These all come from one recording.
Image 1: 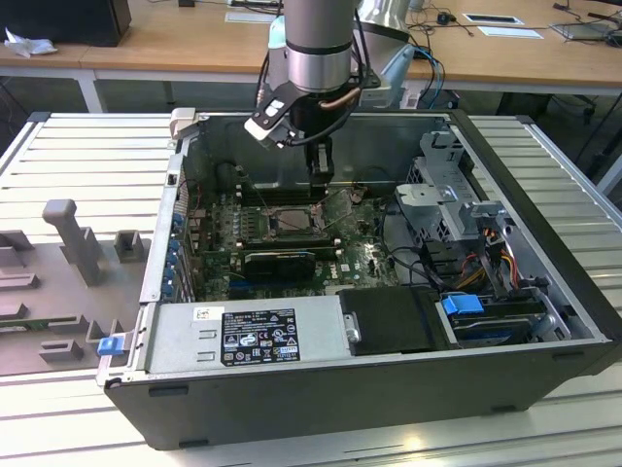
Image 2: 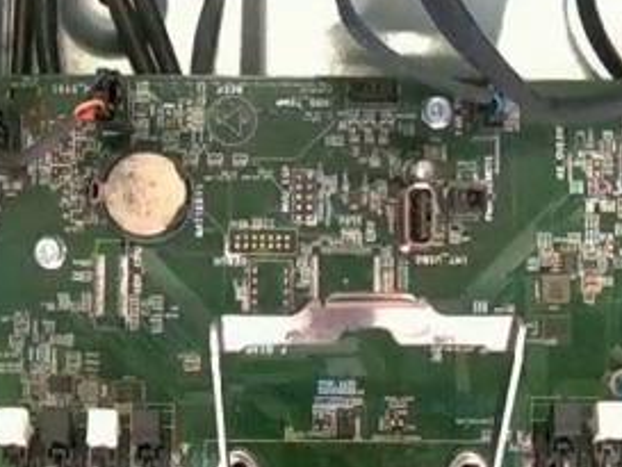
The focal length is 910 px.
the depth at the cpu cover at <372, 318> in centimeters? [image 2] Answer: Roughly 21.7 centimeters.
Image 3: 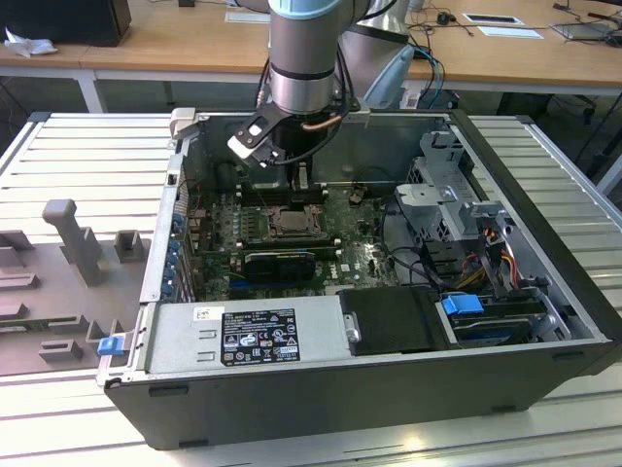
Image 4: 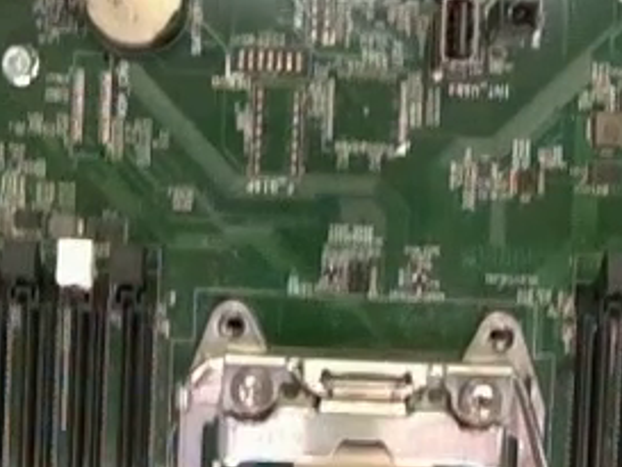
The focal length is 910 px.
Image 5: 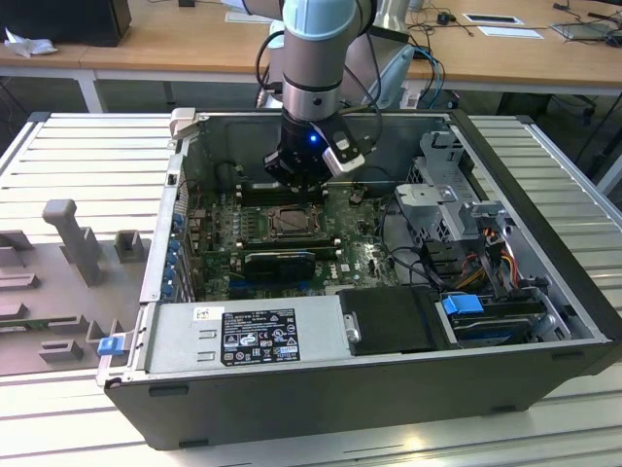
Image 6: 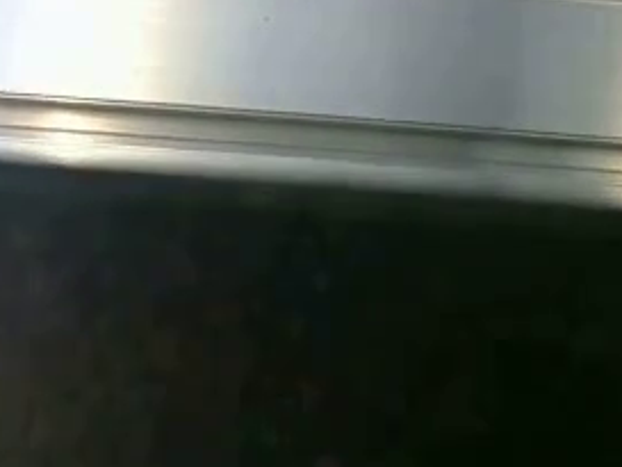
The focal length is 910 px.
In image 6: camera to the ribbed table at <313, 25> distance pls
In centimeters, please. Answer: The ribbed table at <313, 25> sits about 20.0 centimeters away.
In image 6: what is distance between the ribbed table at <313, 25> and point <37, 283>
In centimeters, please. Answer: It's about 8.1 centimeters.
